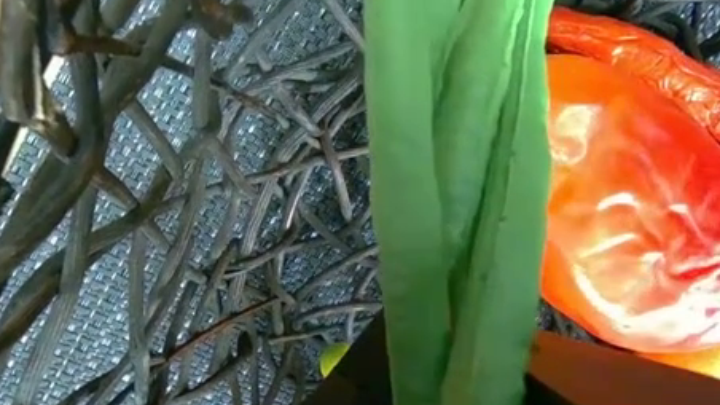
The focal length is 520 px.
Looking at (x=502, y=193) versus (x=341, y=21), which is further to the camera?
(x=341, y=21)

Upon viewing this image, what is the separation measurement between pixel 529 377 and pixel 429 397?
0.052ft

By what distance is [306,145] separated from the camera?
174 mm

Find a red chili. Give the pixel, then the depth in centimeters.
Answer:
(716, 91), 14.9 centimeters

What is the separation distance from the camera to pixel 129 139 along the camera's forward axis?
16.1cm

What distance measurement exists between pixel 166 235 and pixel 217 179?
25mm

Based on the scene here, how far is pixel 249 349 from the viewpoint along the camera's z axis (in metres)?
0.19

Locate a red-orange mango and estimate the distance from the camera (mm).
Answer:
[660, 251], 126 mm

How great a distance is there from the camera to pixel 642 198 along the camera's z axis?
124mm

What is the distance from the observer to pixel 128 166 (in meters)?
0.16

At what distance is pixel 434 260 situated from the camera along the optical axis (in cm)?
7.7

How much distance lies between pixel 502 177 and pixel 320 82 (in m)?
0.10

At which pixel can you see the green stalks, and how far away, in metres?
(453, 187), 0.079 metres

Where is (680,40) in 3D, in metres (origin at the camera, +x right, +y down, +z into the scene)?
(0.103, -0.052, 0.167)

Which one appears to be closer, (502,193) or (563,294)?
(502,193)

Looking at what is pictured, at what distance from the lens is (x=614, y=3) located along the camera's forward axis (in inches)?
6.48

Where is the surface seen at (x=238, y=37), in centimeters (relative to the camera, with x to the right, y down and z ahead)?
(-3.7, -4.9, 15.9)

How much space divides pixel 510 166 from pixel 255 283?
0.13 m

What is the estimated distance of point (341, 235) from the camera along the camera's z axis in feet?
0.61

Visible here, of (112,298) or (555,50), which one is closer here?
(555,50)
